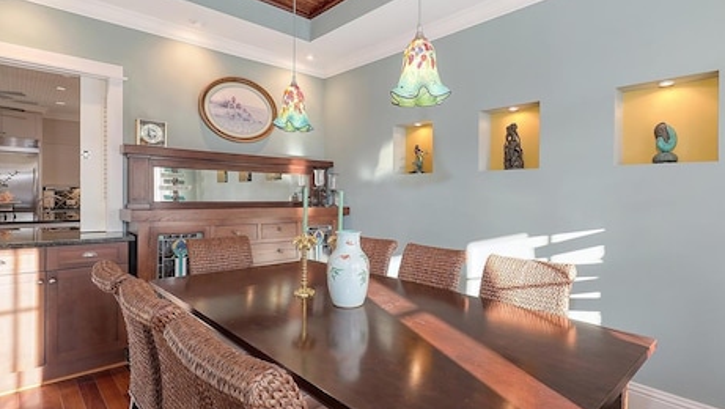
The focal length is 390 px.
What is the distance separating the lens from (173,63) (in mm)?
3552

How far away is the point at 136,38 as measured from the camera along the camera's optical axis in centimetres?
335

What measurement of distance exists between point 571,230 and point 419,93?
1.50 m

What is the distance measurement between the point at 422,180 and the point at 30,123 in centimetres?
685

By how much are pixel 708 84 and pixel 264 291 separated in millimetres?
2753

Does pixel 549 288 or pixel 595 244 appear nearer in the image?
pixel 549 288

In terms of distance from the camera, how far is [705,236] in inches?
79.8

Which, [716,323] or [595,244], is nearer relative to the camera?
[716,323]

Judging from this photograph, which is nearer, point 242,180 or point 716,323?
point 716,323

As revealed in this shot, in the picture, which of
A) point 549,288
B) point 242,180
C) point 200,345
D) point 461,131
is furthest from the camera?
point 242,180

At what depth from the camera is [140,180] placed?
323cm

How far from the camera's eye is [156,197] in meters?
3.38

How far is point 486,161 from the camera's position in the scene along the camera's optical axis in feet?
10.2

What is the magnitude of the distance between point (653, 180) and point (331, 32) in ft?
9.04

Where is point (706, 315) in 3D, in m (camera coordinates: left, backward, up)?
(-1.84, -2.03, -0.59)

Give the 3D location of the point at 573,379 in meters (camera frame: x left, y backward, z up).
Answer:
(-0.57, -1.03, -0.47)

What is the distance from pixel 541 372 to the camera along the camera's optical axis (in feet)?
3.52

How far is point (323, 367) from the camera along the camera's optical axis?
3.68 feet

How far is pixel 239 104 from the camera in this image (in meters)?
3.95

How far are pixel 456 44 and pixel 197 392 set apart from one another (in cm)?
301

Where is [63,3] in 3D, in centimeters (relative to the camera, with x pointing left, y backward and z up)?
(225, -301, 152)

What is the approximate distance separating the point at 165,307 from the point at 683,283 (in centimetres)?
253

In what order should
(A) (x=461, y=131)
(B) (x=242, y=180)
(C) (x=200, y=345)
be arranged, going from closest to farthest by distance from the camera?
(C) (x=200, y=345), (A) (x=461, y=131), (B) (x=242, y=180)
